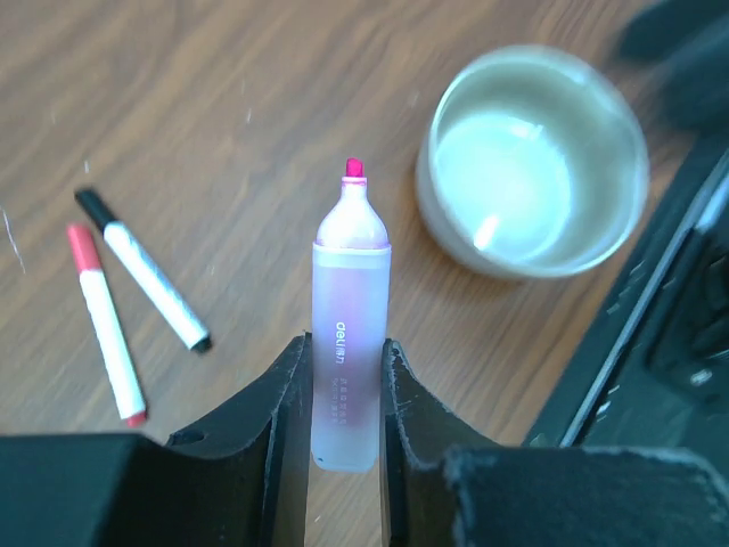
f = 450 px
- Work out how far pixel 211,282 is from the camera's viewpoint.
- about 0.279 m
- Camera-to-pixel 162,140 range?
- about 0.286 m
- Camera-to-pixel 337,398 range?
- about 0.140 m
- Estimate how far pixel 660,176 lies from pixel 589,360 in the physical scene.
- about 0.170 m
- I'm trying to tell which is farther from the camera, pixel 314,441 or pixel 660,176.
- pixel 660,176
